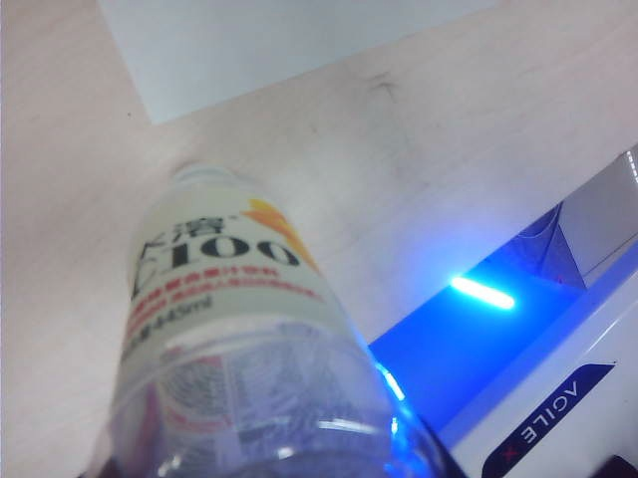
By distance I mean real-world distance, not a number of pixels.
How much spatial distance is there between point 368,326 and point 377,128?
12.6 cm

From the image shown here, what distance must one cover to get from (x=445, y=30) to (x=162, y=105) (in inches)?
6.50

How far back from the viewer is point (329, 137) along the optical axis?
0.855 ft

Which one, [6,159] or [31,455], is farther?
[31,455]

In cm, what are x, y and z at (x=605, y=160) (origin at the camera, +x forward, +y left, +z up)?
(32.3, -19.7, 5.6)

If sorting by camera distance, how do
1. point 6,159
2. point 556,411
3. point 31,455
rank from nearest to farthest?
point 6,159
point 31,455
point 556,411

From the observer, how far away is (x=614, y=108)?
314 mm

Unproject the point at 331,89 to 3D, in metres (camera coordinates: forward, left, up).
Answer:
(0.254, -0.002, 0.085)

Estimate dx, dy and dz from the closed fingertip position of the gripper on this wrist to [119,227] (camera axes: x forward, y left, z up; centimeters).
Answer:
(14.4, 10.0, 4.5)

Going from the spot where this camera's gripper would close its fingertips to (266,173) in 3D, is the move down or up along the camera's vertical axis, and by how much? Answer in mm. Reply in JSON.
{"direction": "up", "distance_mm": 75}

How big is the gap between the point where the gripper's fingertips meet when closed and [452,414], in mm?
321

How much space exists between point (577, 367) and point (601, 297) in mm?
61

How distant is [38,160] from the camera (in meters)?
0.22

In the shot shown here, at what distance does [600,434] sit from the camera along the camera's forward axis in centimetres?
38.8

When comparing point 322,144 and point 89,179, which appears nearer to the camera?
point 89,179

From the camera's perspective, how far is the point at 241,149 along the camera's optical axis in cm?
24.8

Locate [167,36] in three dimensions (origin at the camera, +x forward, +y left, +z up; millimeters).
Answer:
(225, 79, 101)

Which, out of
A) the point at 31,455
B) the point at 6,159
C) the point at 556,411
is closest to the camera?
the point at 6,159

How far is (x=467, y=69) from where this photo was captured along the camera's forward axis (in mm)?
275

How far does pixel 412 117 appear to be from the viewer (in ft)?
0.89

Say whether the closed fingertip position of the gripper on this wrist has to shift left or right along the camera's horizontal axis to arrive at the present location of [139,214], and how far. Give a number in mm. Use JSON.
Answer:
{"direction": "left", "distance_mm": 91}

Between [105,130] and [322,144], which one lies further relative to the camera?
[322,144]

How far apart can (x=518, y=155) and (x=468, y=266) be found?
0.08m

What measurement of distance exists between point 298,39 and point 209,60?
0.05m

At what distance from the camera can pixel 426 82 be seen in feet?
0.89

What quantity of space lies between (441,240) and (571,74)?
13.8cm

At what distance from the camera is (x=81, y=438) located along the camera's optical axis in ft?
0.85
